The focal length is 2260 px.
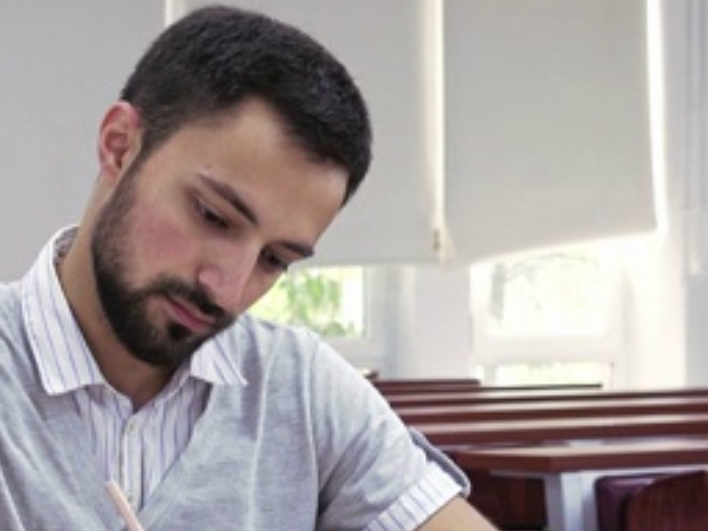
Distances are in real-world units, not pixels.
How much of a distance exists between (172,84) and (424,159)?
29.3 feet

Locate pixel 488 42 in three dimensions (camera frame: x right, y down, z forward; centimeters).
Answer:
(63, -105, 1080)

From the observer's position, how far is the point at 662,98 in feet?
36.1

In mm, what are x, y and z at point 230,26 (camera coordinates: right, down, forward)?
(-103, -200, 1897)

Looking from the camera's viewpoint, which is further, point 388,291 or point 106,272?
point 388,291

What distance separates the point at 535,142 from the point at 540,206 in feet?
1.00

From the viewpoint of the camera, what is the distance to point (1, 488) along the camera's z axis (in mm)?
1840

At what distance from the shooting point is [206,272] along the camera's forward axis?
1.86m

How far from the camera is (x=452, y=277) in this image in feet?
35.9

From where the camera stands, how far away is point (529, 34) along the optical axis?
35.7 feet

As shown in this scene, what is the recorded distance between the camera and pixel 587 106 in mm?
10953

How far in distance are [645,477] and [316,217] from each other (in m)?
2.33

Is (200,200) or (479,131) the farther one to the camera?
(479,131)

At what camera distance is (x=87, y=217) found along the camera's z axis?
1.97 metres

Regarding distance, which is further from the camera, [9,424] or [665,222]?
[665,222]

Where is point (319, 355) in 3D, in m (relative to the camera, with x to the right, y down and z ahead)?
(-0.03, 0.08, 2.09)

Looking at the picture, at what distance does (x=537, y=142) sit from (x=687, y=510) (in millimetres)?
7094

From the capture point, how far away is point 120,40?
1020cm

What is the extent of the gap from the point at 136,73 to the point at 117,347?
0.24 metres

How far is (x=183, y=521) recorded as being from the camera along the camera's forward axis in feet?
6.21

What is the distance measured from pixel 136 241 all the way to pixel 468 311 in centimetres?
919
